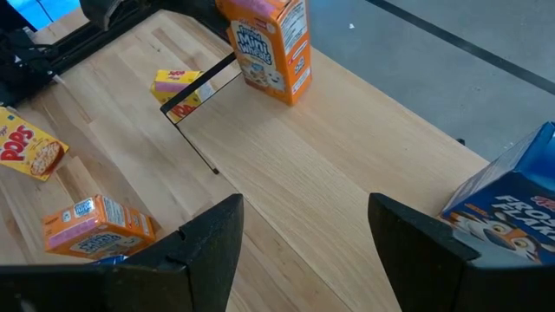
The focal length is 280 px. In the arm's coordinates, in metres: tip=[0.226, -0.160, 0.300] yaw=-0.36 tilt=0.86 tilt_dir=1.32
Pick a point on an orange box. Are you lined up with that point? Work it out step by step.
Orange box: at (269, 29)
Spot straight below the gripper: (317, 263)
Gap right in the image ≈ -0.027 m
Gap up in the image ≈ 0.164 m
Image right, in the arm's axes = (cos(yaw), sin(yaw)) = (cos(-0.36), sin(-0.36)) = (0.936, -0.352)
Image up, in the arm's axes = (-sin(yaw), cos(yaw)) = (0.352, 0.936)
Move = gap right × image right + gap up × image up = -0.027 × (0.936, -0.352) + 0.164 × (0.352, 0.936) = (0.032, 0.163) m
Target = tip + move = (0.226, -0.160) + (0.032, 0.163) = (0.258, 0.003) m
Length of the move = √(0.032² + 0.163²) = 0.166 m
Lined up (within 0.02 m)? 0.166 ≥ 0.02, so no
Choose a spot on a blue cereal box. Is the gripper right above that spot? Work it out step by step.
Blue cereal box: at (499, 207)
Spot straight below the gripper: (317, 263)
Gap right in the image ≈ 0.118 m
Gap up in the image ≈ 0.021 m
Image right, in the arm's axes = (cos(yaw), sin(yaw)) = (cos(-0.36), sin(-0.36)) = (0.936, -0.352)
Image up, in the arm's axes = (-sin(yaw), cos(yaw)) = (0.352, 0.936)
Move = gap right × image right + gap up × image up = 0.118 × (0.936, -0.352) + 0.021 × (0.352, 0.936) = (0.118, -0.022) m
Target = tip + move = (0.226, -0.160) + (0.118, -0.022) = (0.344, -0.182) m
Length of the move = √(0.118² + (-0.022)²) = 0.120 m
Lined up (within 0.02 m)? 0.120 ≥ 0.02, so no
